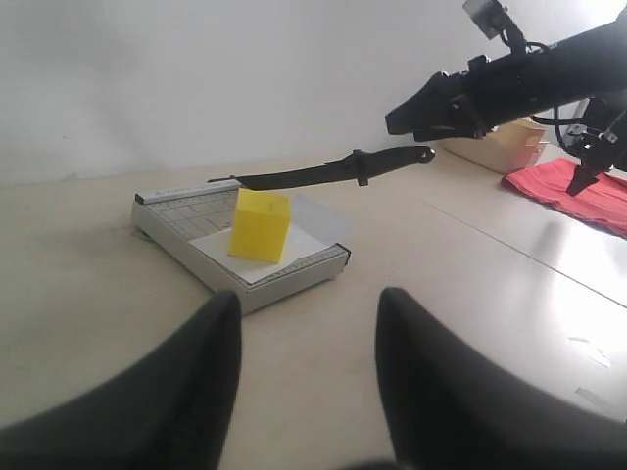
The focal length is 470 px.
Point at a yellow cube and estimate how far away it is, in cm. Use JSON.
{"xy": [262, 212], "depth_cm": 51.7}
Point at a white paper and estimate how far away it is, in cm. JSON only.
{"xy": [301, 245], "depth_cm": 59.9}
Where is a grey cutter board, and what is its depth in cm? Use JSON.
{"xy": [177, 215], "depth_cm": 59.0}
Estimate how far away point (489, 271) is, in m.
0.752
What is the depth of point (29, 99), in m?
0.593
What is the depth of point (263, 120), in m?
0.898
